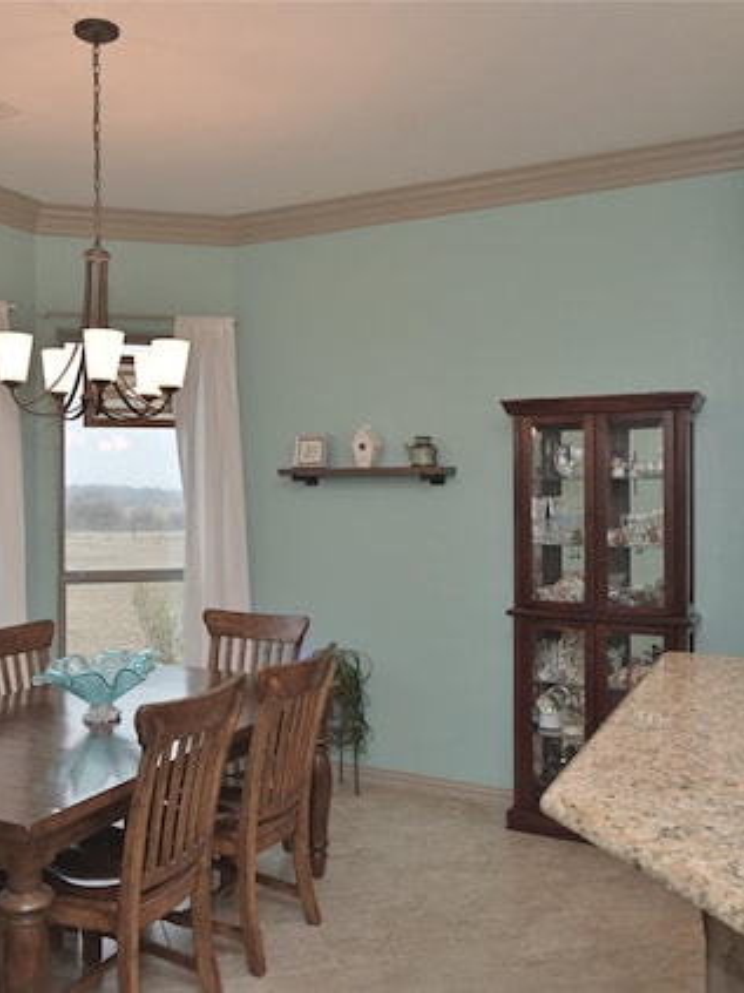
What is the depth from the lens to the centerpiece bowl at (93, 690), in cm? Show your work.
Edges: (37, 676), (150, 675)
Actual span across the line of sight ≈ 35.3 cm
Apparent span = √((150 - 37)² + (676 - 675)²) = 113 px
Focal length ≈ 970 px
Distance = focal length · actual span / apparent span = 970 · 35.3 / 113 = 303.0 cm
